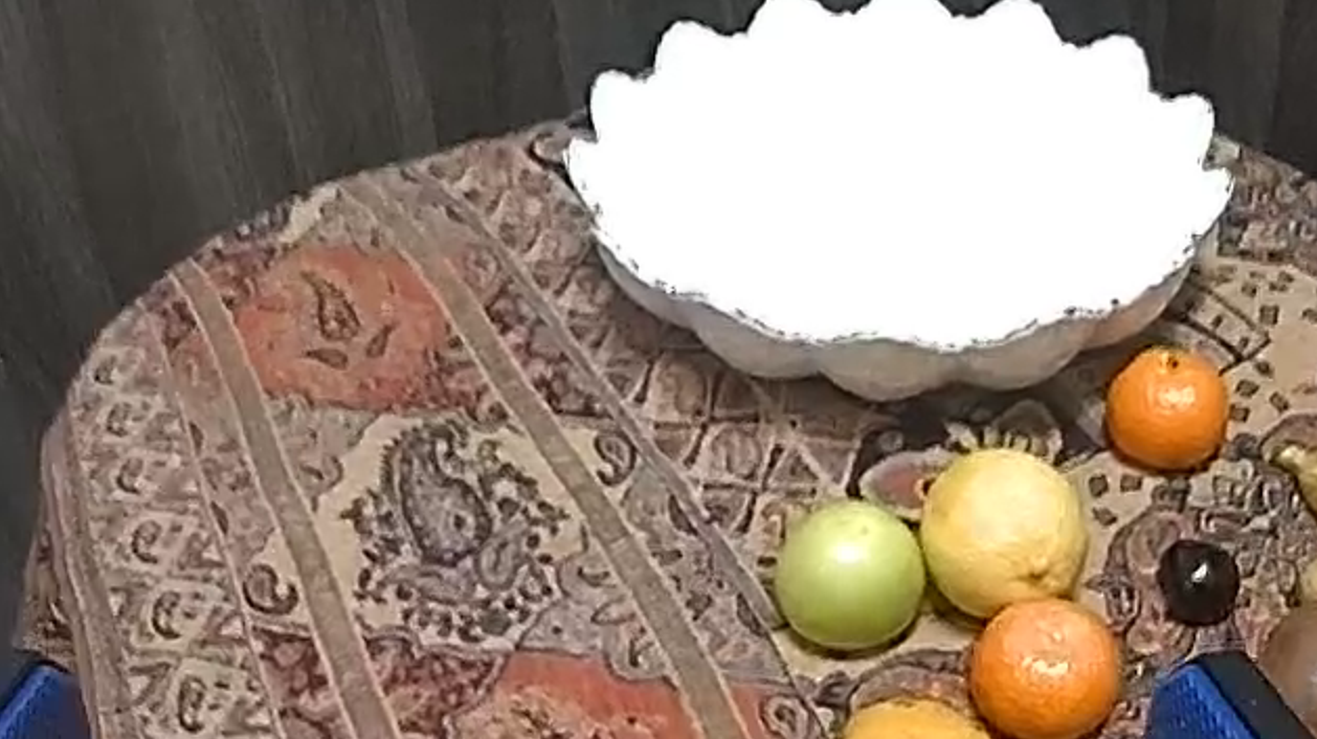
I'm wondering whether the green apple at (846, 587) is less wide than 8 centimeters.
Yes

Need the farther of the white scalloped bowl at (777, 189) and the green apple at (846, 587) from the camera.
white scalloped bowl

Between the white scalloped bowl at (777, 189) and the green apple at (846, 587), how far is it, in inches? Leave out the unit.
10

